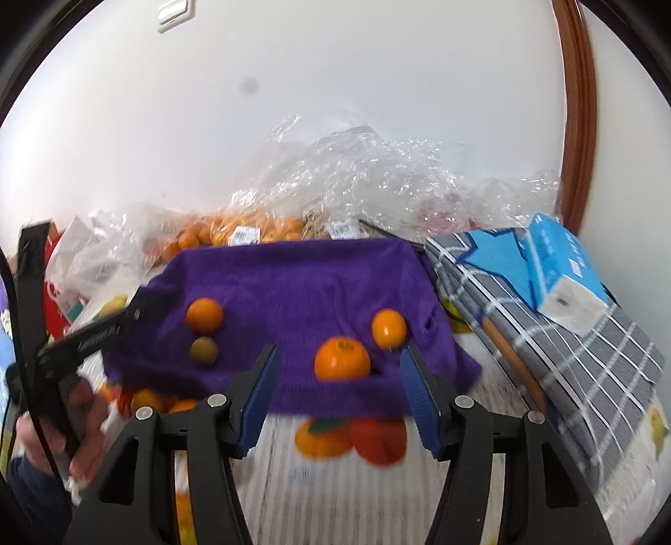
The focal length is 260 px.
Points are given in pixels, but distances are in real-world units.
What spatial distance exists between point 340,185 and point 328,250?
0.431 feet

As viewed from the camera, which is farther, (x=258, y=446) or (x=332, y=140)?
(x=332, y=140)

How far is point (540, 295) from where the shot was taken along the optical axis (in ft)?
0.708

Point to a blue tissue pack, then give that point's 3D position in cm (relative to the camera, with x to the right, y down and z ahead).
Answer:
(562, 268), at (21.9, -1.6, 18.5)

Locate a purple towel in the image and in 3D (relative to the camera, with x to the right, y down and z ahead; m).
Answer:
[301, 277], at (-0.049, -0.010, 0.324)

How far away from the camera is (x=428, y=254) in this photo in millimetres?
296

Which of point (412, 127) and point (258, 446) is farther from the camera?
point (412, 127)

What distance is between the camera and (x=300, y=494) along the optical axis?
13.3cm

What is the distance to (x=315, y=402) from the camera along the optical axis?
0.568 ft

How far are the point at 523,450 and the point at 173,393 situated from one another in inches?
9.50

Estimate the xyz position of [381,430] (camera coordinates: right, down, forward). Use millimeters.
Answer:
(30, 110, 172)

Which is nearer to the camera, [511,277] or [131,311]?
[131,311]

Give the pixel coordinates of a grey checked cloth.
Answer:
[587, 348]

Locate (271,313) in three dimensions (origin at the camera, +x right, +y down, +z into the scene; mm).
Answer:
(-75, 30, 273)

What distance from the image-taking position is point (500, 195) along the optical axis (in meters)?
0.386

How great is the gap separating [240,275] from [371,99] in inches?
13.85

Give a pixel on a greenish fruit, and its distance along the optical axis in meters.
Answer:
[204, 350], 0.214 meters

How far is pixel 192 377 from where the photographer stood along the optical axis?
17.1 cm

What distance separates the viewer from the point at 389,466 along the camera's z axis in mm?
148

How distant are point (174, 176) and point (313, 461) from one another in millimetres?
552

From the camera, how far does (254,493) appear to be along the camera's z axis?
13.0 cm
